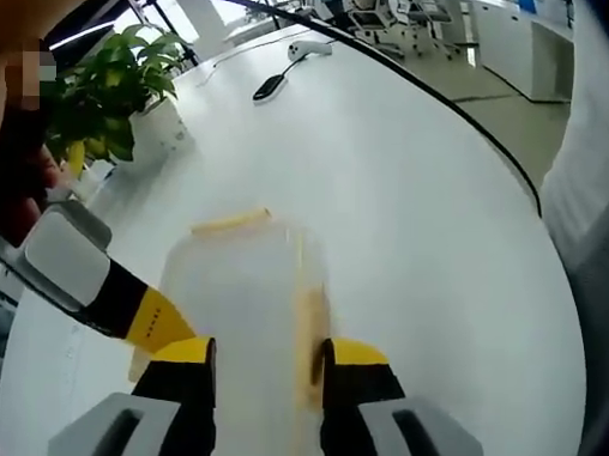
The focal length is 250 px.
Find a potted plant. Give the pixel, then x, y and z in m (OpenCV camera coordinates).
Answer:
(119, 95), at (-0.308, -0.231, 0.303)

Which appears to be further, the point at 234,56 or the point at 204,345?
the point at 234,56

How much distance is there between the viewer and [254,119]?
42.7 centimetres

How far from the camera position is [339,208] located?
0.244m

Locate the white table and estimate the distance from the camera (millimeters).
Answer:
(395, 192), 236 millimeters

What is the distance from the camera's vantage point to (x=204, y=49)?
3888mm

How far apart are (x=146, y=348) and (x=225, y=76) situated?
920 millimetres

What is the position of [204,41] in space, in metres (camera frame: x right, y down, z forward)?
(-1.862, -3.784, 3.786)

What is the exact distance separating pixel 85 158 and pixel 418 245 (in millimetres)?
495

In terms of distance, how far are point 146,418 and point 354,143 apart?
31.7cm

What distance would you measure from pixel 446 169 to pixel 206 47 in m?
5.500

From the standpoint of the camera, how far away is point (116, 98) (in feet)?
0.998

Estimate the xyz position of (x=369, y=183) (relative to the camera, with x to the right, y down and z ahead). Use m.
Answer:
(0.068, -0.045, 0.252)

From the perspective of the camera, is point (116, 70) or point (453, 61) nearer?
point (116, 70)

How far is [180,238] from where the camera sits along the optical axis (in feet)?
0.958

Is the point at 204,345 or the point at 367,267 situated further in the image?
the point at 367,267

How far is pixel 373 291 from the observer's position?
18.7cm

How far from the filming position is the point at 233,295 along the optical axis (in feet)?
0.699

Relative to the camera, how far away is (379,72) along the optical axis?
1.339 ft

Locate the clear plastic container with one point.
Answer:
(243,322)
